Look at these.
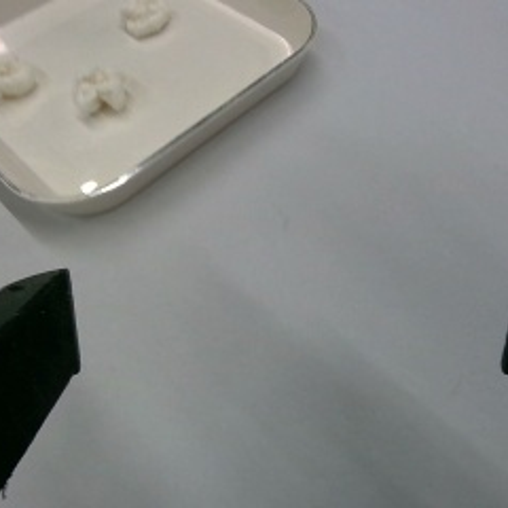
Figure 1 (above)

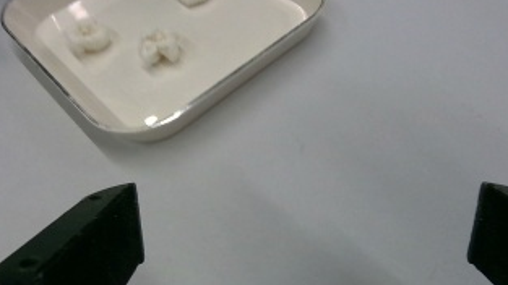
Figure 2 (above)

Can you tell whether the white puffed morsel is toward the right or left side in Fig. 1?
Left.
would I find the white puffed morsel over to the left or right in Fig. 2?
Left.
